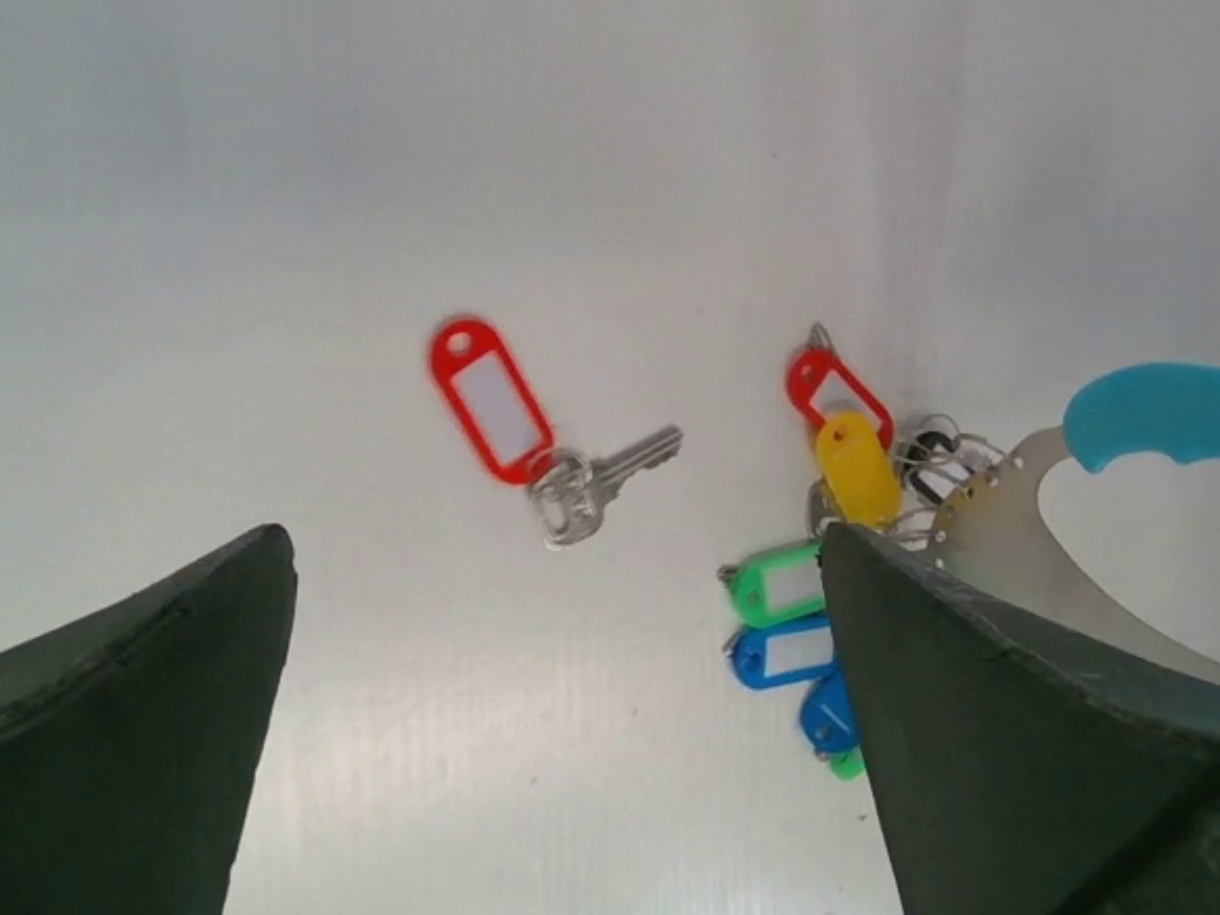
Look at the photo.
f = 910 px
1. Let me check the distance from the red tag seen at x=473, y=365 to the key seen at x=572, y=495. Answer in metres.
0.048 metres
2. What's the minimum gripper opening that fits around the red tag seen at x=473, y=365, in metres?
0.021 metres
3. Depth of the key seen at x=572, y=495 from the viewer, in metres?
0.261 metres
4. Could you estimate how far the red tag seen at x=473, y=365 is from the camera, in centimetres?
24.3 centimetres
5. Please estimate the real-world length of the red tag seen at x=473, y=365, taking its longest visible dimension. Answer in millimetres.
49 millimetres
